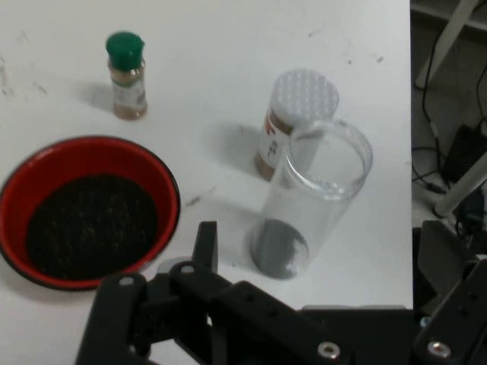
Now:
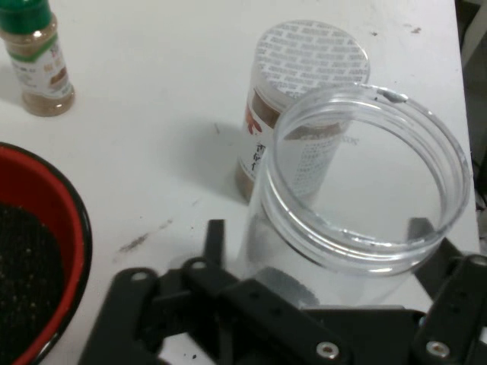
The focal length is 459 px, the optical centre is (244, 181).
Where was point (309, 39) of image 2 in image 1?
[304, 81]
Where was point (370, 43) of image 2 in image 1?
[346, 69]
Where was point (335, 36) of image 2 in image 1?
[319, 79]
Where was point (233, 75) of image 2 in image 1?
[251, 92]
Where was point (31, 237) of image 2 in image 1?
[137, 195]
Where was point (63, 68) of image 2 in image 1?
[144, 90]
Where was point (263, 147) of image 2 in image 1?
[276, 143]
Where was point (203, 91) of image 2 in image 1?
[231, 103]
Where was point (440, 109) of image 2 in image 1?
[392, 117]
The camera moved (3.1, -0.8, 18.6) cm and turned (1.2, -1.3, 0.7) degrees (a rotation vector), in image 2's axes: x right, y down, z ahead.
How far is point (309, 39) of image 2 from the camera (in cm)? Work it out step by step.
In image 1: (304, 81)
Lens distortion: small
With the camera's turn undone = (304, 81) rotated by (-1.2, 1.3, -0.7) degrees = (313, 90)
Shift in y = 90 - 39 = 51 px
Pixels from centre = 90 - 181 = -91 px
Depth = (focal length * move down - pixels from centre * move ahead) / shift = (459 * (-0.8) - (-91) * 18.6) / 51 = (-367.2 - (-1692.6)) / 51 = 1325.4 / 51 = 26.0 cm
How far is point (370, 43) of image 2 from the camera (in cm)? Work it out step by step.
In image 1: (346, 69)
Lens distortion: small
With the camera's turn undone = (346, 69) rotated by (-1.2, 1.3, -0.7) degrees = (355, 77)
Shift in y = 77 - 43 = 34 px
Pixels from centre = 77 - 181 = -104 px
Depth = (focal length * move down - pixels from centre * move ahead) / shift = (459 * (-0.8) - (-104) * 18.6) / 34 = (-367.2 - (-1934.4)) / 34 = 1567.2 / 34 = 46.1 cm
